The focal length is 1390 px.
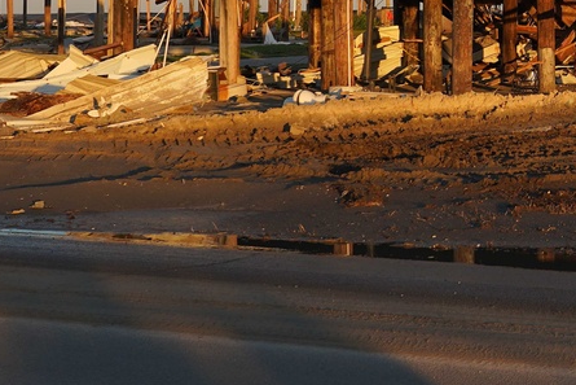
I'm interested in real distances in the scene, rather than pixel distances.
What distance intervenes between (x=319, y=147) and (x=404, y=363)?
12392 mm

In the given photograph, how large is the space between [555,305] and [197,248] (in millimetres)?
4188

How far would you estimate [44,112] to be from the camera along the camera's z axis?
23.9 metres

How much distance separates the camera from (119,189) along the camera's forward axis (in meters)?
17.2

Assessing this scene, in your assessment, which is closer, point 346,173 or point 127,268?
point 127,268

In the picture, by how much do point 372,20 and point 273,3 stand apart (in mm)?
31391

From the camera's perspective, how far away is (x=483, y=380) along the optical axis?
7752 mm

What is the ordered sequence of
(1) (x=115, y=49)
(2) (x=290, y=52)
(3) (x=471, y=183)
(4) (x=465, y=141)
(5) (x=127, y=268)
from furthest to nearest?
1. (2) (x=290, y=52)
2. (1) (x=115, y=49)
3. (4) (x=465, y=141)
4. (3) (x=471, y=183)
5. (5) (x=127, y=268)

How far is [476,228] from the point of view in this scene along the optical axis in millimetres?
13972

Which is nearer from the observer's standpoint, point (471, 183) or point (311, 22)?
point (471, 183)

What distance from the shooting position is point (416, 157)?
1919 centimetres

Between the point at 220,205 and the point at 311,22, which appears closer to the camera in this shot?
the point at 220,205

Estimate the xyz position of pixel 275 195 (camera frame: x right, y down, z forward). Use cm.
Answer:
(-15, 3, 1639)

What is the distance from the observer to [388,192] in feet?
52.7

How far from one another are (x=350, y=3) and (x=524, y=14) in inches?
217

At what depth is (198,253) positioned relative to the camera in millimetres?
12630

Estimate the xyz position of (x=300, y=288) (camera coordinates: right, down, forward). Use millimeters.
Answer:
(99, 733, 10672)

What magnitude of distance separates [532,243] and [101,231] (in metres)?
4.45

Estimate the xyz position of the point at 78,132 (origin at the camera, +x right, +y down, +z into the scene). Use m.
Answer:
(-3.41, -0.97, 22.59)

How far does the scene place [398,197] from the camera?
15.8 m

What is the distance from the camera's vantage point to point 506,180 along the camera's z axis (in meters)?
16.4

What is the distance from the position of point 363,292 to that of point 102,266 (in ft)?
8.15

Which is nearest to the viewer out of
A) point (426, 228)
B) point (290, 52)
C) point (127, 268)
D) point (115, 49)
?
point (127, 268)
